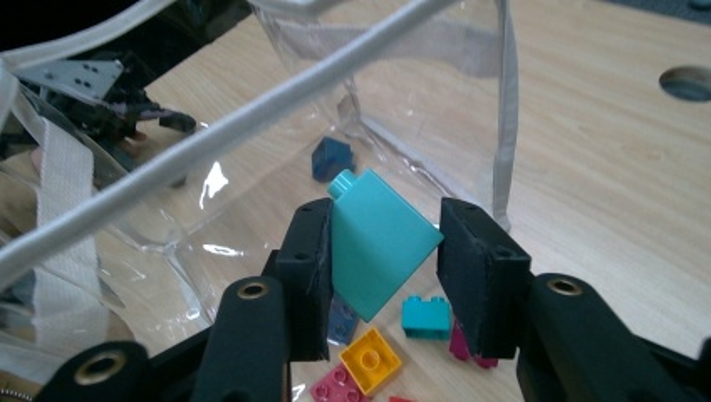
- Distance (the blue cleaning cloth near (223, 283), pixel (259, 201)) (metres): not in frame
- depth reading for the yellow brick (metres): 0.249
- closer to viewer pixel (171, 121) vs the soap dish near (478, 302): not found
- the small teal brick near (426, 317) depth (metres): 0.243
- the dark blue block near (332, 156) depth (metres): 0.342
